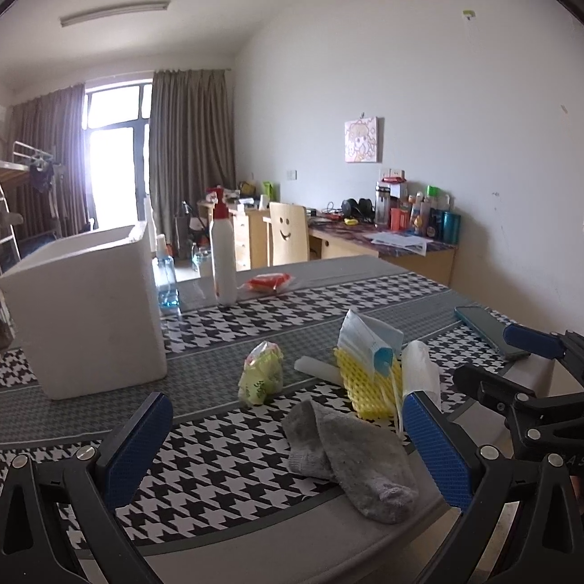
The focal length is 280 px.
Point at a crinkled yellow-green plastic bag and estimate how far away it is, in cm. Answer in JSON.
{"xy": [260, 374], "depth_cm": 25.1}
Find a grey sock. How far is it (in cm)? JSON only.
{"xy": [351, 454], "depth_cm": 19.3}
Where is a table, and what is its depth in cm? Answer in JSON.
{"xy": [212, 533], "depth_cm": 14.1}
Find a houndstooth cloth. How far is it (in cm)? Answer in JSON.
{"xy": [204, 467], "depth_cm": 19.3}
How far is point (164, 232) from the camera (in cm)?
331.1
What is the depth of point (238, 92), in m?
2.798
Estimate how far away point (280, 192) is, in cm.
248.3
